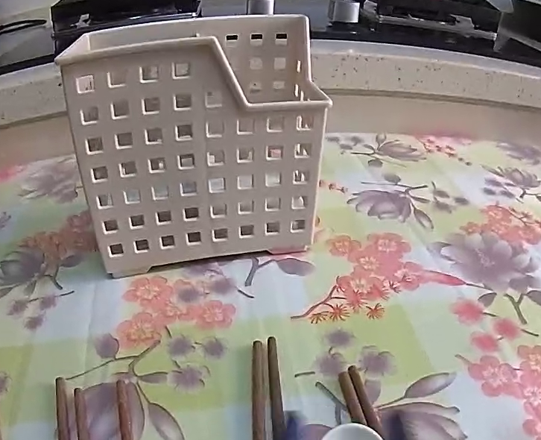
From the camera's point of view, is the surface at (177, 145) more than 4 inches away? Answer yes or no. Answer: Yes
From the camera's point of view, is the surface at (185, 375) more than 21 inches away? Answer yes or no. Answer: No
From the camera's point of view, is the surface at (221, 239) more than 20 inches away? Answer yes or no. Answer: No
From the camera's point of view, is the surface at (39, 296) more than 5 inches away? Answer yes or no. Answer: Yes
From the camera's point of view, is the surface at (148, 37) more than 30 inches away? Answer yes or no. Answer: No
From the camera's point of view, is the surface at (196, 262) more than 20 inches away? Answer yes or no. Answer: No
